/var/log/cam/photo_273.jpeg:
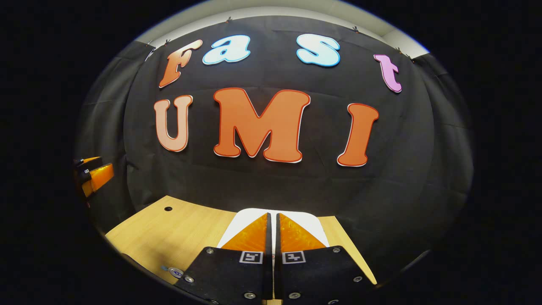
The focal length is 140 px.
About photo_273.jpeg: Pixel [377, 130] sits 434 mm from the camera.
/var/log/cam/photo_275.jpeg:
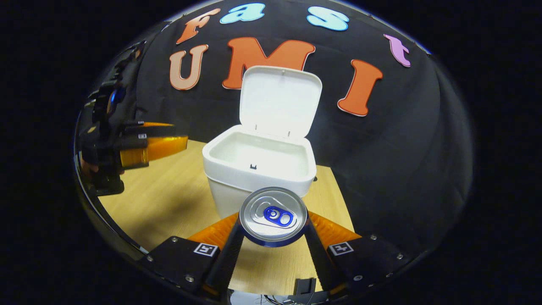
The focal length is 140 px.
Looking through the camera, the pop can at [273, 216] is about 115 mm away.
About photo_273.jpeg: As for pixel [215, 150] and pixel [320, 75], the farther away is pixel [215, 150].
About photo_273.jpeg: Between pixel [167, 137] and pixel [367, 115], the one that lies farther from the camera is pixel [167, 137].
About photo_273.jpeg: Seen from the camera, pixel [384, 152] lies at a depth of 464 mm.
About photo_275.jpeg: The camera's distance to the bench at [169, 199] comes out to 340 mm.
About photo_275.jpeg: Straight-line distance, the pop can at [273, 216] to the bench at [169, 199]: 429 mm.
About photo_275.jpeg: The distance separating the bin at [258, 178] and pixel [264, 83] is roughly 232 mm.
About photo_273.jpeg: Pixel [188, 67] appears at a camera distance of 396 mm.
